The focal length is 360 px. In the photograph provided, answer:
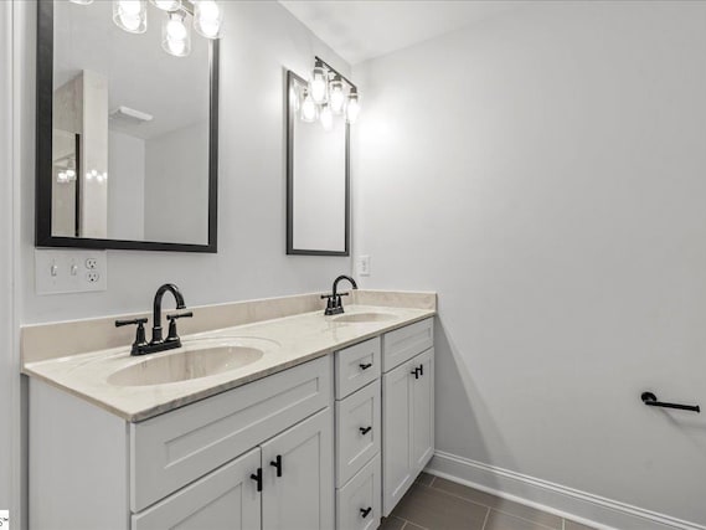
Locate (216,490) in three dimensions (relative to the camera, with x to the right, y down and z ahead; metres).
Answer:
(-0.30, 0.49, 0.77)

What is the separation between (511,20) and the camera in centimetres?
180

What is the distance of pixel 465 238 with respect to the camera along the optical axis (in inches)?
74.5

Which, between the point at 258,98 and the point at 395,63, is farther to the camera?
the point at 395,63

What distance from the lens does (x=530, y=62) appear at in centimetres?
175

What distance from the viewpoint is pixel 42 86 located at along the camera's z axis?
951mm

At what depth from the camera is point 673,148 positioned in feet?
4.77

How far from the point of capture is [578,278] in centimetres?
164

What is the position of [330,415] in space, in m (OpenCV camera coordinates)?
(-0.07, 0.48, 1.15)

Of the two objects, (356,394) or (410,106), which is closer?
(356,394)

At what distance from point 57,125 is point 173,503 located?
1.01 m

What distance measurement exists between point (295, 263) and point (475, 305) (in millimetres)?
948

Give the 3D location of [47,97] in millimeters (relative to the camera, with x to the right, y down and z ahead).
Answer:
(-828, -454, 958)

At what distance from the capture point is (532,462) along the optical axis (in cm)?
172

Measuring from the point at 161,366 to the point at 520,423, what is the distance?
161 cm

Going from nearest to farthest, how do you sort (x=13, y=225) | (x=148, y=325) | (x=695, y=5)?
1. (x=13, y=225)
2. (x=148, y=325)
3. (x=695, y=5)

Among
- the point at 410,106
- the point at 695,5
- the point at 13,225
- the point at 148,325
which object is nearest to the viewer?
the point at 13,225

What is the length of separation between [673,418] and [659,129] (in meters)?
1.15

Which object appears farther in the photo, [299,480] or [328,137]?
[328,137]

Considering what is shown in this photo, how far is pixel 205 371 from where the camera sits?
1.15m

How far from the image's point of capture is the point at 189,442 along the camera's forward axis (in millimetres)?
729

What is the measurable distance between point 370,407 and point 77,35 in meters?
1.52

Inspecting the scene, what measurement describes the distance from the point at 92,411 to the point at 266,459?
15.9 inches
